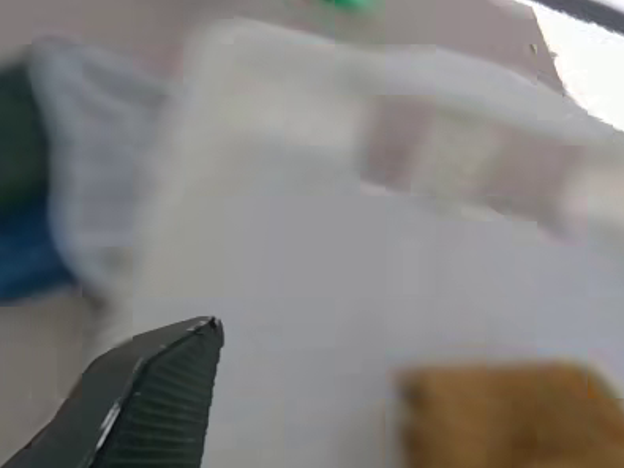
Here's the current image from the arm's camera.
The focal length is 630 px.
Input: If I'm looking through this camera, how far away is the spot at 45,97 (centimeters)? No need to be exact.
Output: The distance from the camera to the spot at 45,97 is 31 cm.
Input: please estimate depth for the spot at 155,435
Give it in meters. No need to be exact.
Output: The spot at 155,435 is at a depth of 0.07 m.
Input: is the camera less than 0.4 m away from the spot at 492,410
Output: Yes
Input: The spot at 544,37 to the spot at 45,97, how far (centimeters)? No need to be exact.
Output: The real-world distance between the spot at 544,37 and the spot at 45,97 is approximately 50 cm.
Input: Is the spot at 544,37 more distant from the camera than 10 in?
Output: Yes
